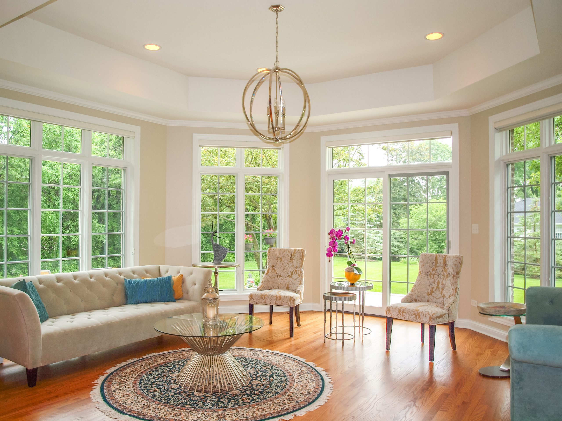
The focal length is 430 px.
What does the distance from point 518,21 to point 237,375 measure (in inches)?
151

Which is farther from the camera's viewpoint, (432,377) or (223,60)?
(223,60)

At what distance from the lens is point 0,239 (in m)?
4.35

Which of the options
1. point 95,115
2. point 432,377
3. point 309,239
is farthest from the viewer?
point 309,239

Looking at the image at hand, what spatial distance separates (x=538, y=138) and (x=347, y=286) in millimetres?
2525

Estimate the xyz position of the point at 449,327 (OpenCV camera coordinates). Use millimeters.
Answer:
(1697, 1181, 4379)

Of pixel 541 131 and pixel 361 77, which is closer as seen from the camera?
pixel 541 131

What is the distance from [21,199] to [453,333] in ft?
15.2

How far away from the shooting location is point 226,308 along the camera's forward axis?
6.09 metres

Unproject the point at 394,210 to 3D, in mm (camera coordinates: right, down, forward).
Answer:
(1544, 4, 5926)

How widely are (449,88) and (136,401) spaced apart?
4.27 meters

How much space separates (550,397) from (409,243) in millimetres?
3457

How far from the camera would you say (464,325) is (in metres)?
5.37

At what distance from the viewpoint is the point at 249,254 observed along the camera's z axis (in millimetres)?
6273

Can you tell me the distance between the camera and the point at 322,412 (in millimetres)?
2936

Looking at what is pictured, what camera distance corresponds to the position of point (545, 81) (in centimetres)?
430

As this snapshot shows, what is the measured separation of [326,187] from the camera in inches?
250

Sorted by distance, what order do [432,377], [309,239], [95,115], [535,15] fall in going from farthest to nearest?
[309,239] → [95,115] → [432,377] → [535,15]

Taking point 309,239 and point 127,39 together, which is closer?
point 127,39

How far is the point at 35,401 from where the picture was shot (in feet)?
10.1

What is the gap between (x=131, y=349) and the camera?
14.4 ft

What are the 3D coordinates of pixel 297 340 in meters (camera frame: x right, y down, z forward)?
(0.18, 1.41, 4.71)

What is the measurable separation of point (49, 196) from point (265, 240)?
9.32 ft
